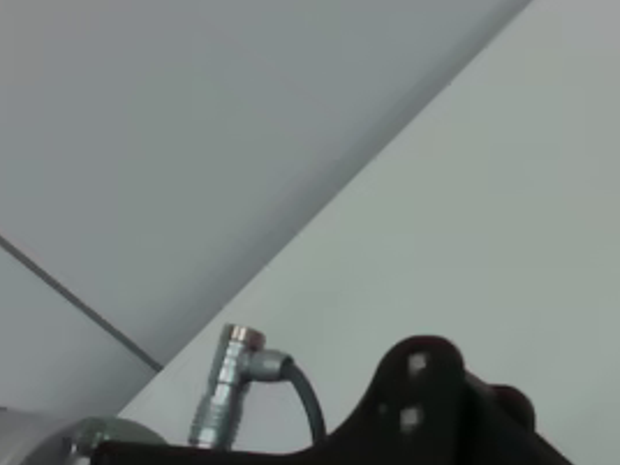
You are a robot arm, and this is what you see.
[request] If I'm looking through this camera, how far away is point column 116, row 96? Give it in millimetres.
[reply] 689mm
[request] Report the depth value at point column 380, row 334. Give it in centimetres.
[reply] 62.6cm
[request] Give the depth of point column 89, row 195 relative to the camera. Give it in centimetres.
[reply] 70.4cm
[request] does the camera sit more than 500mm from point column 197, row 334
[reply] yes
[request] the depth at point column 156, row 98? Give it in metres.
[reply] 0.697m
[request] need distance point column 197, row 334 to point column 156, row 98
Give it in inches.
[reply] 5.4in
